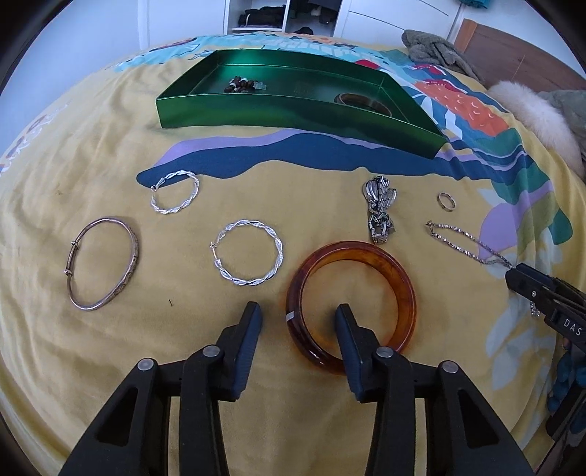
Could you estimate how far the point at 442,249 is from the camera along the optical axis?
146 millimetres

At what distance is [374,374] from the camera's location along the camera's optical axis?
0.070 meters

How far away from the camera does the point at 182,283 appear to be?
0.112 meters

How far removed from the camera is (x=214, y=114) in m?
0.169

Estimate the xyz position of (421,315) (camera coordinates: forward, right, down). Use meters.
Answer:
(0.118, 0.075, 0.040)

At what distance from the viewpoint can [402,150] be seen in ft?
0.673

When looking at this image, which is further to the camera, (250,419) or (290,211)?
(290,211)

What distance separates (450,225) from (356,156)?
0.103 metres

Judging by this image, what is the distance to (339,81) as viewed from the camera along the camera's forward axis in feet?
0.933

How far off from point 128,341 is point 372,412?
0.136 m

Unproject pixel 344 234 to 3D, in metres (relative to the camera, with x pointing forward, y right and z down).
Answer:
(0.141, 0.029, -0.010)

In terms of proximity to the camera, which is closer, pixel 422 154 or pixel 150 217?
pixel 150 217

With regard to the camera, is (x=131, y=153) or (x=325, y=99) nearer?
(x=131, y=153)

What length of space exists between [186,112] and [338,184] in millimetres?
154

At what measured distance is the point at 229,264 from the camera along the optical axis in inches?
4.74

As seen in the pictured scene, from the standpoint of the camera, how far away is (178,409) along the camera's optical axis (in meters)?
0.081

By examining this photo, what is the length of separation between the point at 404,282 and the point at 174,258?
13.6 cm

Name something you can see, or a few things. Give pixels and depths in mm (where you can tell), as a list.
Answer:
- bracelet (363, 101)
- bangle (351, 300)
- green tray (293, 110): 173 mm
- bedspread (110, 154)
